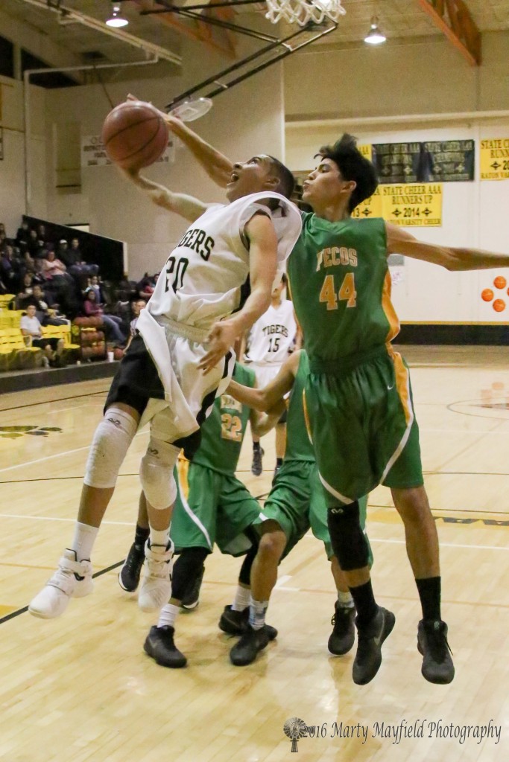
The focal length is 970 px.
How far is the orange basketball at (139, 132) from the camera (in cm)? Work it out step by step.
Opposite edges: (134, 101), (134, 171)
Real size ≈ 27.1 cm
Size in the image = 171 - 101 = 70 px
Depth = focal length · real size / size in the image = 970 · 27.1 / 70 = 375.5 cm
